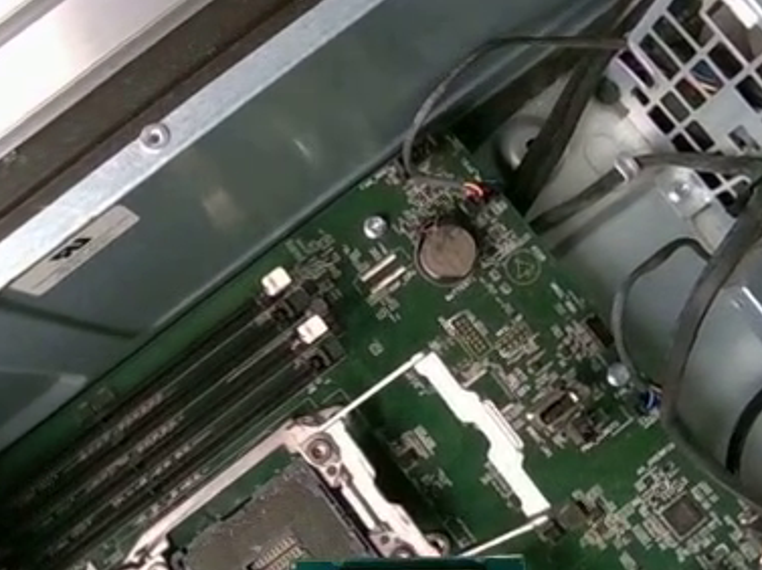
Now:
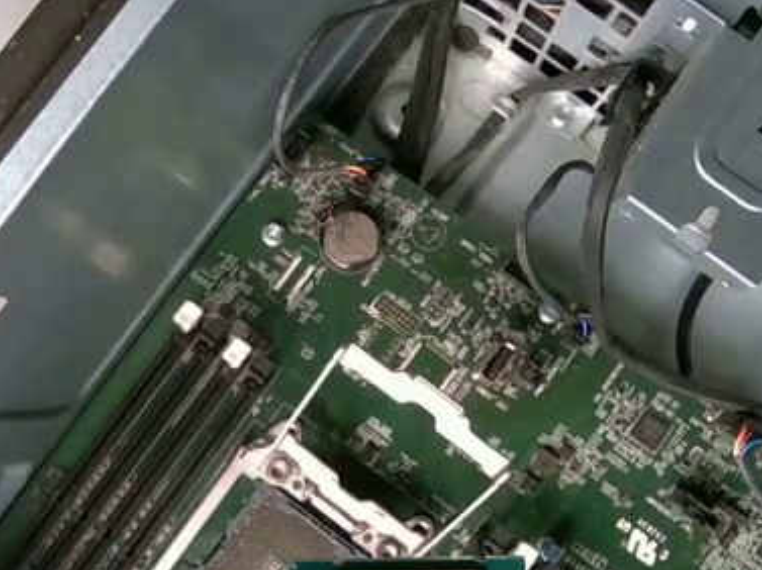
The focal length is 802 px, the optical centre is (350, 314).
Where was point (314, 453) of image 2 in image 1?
[358, 445]
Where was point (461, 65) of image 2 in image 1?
[595, 117]
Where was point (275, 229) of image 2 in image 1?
[378, 223]
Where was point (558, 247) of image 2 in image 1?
[645, 316]
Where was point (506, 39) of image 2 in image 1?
[648, 103]
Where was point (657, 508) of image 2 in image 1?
out of view
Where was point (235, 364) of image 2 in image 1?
[308, 339]
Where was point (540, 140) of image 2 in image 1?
[652, 209]
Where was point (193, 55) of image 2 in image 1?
[376, 40]
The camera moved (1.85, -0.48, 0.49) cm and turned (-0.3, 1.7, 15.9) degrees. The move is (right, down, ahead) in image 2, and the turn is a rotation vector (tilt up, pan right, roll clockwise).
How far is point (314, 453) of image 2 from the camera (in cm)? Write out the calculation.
Same point in image 1: (358, 445)
Lens distortion: small
With the camera's turn undone = (358, 445) rotated by (0.3, -1.7, -15.9) degrees = (369, 437)
Disparity in x = 369 - 314 = 55 px
Pixels from centre = 369 - 350 = 19 px
Depth = (focal length * move right - pixels from centre * move ahead) / disparity = (802 * 1.85 - 19 * 0.49) / 55 = (1483.7 - 9.31) / 55 = 1474.39 / 55 = 26.8 cm
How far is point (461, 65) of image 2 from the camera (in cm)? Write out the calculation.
Same point in image 1: (595, 117)
Lens distortion: small
With the camera's turn undone = (595, 117) rotated by (0.3, -1.7, -15.9) degrees = (507, 58)
Disparity in x = 507 - 461 = 46 px
Pixels from centre = 507 - 350 = 157 px
Depth = (focal length * move right - pixels from centre * move ahead) / disparity = (802 * 1.85 - 157 * 0.49) / 46 = (1483.7 - 76.93) / 46 = 1406.77 / 46 = 30.6 cm
